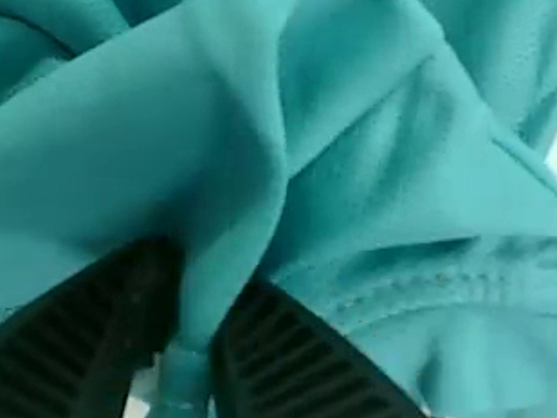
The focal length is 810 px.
range to pixel (107, 22)	132 millimetres
distance from camera to pixel (312, 109)	123 millimetres
camera depth of pixel (330, 417)	96 millimetres
pixel (141, 307) camera depth	117 millimetres
pixel (150, 290) range from camera	119 millimetres
pixel (150, 290) / pixel (330, 417) distance	36 millimetres
pixel (319, 121) camera depth	123 millimetres
